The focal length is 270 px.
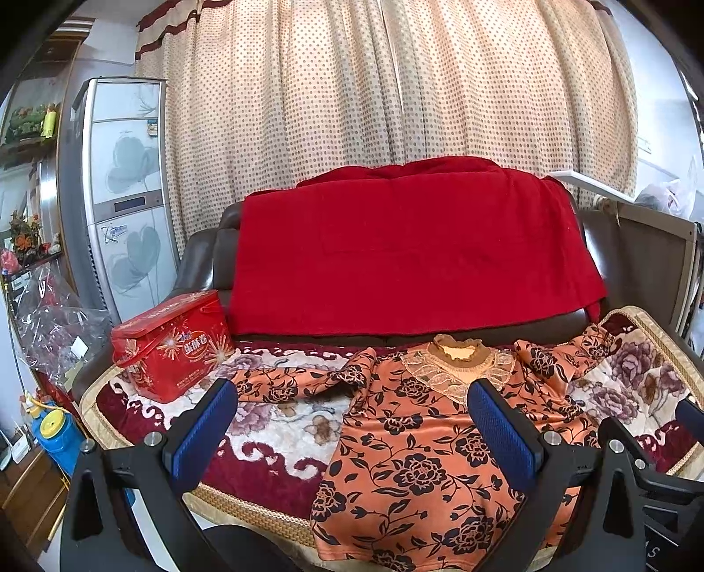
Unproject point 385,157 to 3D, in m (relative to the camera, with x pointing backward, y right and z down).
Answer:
(-0.885, 0.131, -0.534)

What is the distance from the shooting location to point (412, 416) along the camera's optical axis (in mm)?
437

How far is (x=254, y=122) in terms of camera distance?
0.91m

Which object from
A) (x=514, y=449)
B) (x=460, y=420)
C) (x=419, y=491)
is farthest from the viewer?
(x=460, y=420)

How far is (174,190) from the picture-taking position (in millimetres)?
1043

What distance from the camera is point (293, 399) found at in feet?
1.70

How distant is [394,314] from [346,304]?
14.1 cm

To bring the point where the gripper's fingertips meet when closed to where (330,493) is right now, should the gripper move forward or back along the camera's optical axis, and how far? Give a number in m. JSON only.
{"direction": "forward", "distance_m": 0.186}

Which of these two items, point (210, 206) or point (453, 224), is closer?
point (453, 224)

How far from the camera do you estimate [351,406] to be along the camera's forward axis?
484 millimetres

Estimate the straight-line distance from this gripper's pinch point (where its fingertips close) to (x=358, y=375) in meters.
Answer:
0.41

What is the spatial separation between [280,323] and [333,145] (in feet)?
2.31

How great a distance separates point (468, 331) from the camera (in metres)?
0.69

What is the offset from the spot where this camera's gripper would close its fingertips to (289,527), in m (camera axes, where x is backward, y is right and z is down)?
(-0.148, -0.086, 0.287)

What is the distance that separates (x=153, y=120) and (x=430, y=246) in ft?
4.56

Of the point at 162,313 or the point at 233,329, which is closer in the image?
the point at 162,313

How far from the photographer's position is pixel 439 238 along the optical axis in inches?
28.77

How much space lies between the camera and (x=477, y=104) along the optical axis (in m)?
0.71

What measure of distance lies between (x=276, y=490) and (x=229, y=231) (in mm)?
925

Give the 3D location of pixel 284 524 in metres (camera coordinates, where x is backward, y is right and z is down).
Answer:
(-0.282, -0.093, 0.318)

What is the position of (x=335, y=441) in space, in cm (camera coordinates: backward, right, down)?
(-41.9, -2.4, 23.9)

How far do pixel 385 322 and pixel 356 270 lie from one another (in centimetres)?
17.1

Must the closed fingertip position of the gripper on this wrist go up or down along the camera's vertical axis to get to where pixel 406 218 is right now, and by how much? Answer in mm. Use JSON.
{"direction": "up", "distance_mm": 282}

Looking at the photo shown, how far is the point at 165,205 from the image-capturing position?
1.04m

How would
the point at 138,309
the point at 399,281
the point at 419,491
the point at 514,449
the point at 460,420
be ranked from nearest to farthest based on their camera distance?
the point at 514,449 < the point at 419,491 < the point at 460,420 < the point at 399,281 < the point at 138,309

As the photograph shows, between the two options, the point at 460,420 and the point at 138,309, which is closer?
the point at 460,420

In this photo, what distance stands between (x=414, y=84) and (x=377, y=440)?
1116 millimetres
